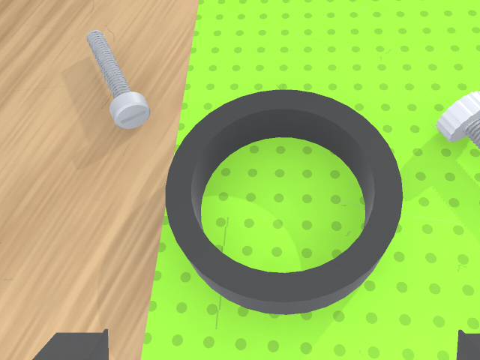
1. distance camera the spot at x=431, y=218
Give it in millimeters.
Maybe 197mm.
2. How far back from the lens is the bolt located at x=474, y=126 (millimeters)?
It's about 199mm away.
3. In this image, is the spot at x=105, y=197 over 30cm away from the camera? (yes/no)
no
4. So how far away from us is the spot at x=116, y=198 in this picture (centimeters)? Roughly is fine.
I'd say 22cm.
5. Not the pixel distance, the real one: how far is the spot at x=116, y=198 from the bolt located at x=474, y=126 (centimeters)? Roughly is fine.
approx 17cm
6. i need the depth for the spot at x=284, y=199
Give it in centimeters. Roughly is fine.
About 21cm.
